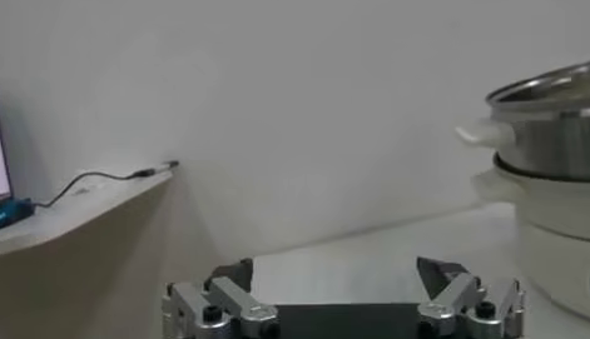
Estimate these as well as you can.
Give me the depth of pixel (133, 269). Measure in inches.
I'd estimate 34 in.

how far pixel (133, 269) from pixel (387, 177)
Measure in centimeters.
They're about 55 cm apart.

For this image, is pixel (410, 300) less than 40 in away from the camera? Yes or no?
yes

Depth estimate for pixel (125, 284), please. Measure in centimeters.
Roughly 88 cm.

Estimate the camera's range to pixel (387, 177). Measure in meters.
About 0.75 m.

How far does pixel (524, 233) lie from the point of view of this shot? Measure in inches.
17 in, roughly.

